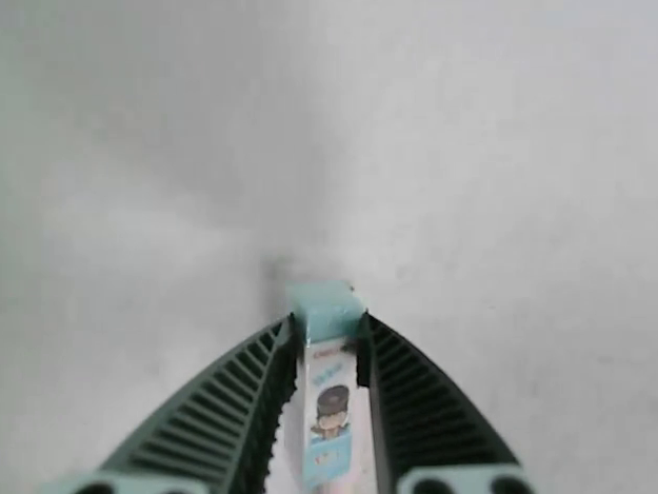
Q: How much distance separates the camera from the pen at (327,416)? (in centimetres) Roughly is fine.
A: It's 14 cm away.
Q: Give me the depth of the surface at (596,122). (in centimetres) Roughly is fine.
A: Depth: 16 cm.
Q: Give me the range from the camera to the surface at (418,323). (in centimetres) Roughly is fine.
A: Roughly 18 cm.
Q: In this picture, how far from the camera is the surface at (555,65)? (in centimetres) Roughly is fine.
A: Somewhere near 15 cm.
Q: Tell me the distance from the viewpoint to the surface at (472,290). (in centimetres) Roughly is fine.
A: Maybe 18 cm.
Q: From the camera's point of view, is the surface at (458,461) or the surface at (616,423) farther away?
A: The surface at (616,423).
